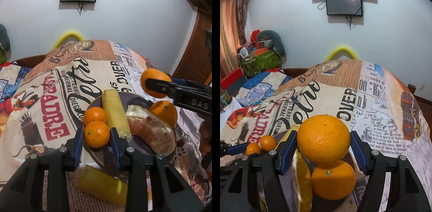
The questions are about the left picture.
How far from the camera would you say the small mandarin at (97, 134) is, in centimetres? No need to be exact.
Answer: 11 cm
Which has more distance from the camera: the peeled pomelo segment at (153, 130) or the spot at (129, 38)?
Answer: The spot at (129, 38)
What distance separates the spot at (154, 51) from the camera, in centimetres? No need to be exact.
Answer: 144 cm
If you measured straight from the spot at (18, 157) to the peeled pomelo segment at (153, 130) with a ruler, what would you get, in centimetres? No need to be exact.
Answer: 22 cm
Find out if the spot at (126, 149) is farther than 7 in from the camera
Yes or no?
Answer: No
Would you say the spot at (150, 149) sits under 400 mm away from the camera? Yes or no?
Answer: Yes
